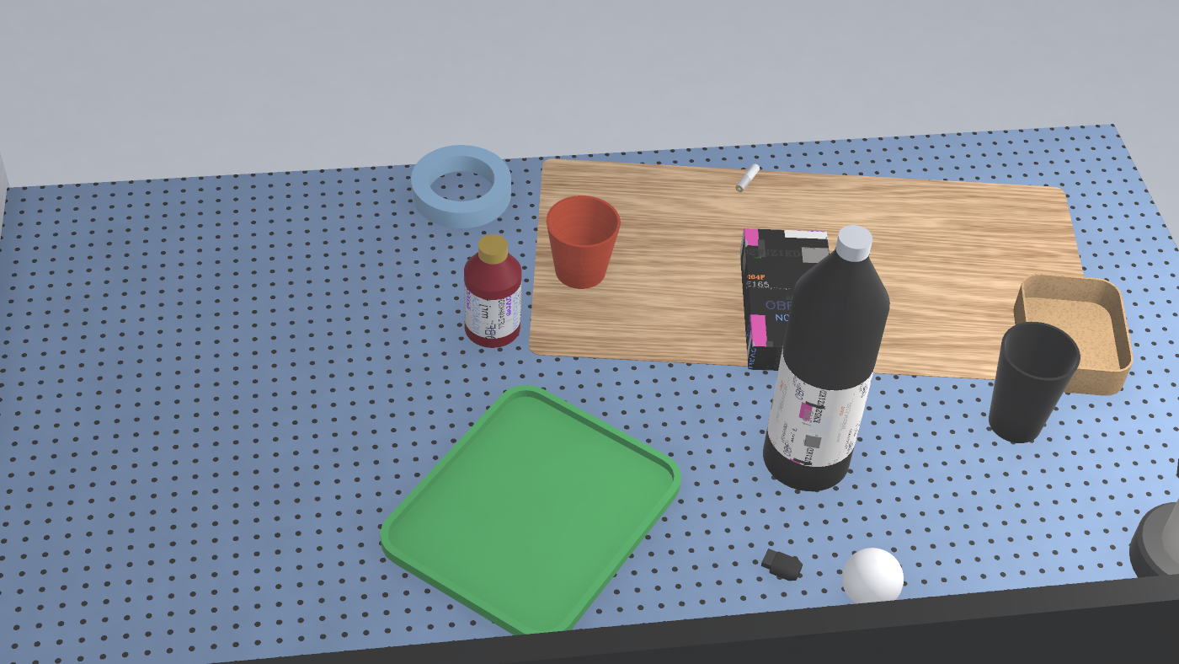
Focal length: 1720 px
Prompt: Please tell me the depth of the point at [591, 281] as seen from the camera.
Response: 1.87 metres.

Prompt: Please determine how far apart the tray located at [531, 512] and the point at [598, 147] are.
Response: 1.68 metres.

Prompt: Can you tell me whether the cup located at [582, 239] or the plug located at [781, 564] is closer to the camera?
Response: The plug.

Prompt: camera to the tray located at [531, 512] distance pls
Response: 1.67 metres.

